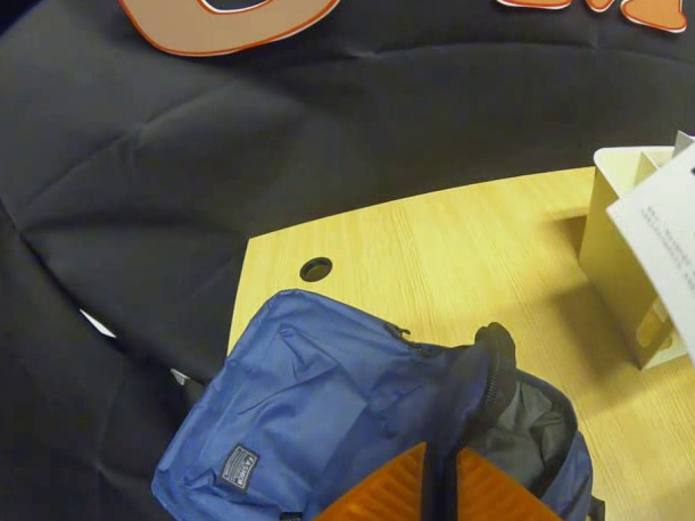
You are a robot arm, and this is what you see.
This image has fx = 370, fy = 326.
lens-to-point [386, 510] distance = 8.5 cm.
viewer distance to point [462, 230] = 60.8 cm.
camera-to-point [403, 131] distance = 55.6 cm.
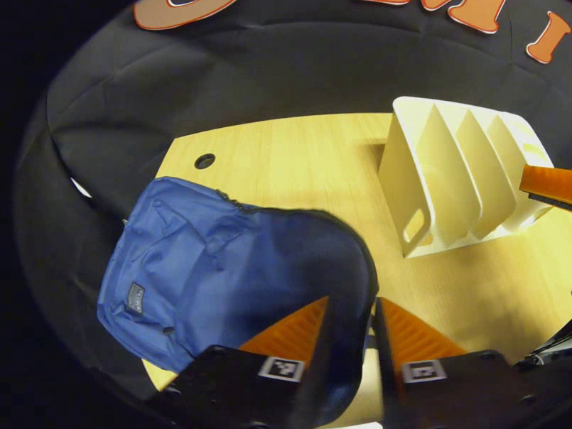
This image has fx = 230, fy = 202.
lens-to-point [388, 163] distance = 39.7 cm.
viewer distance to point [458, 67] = 34.8 cm.
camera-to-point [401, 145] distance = 31.4 cm.
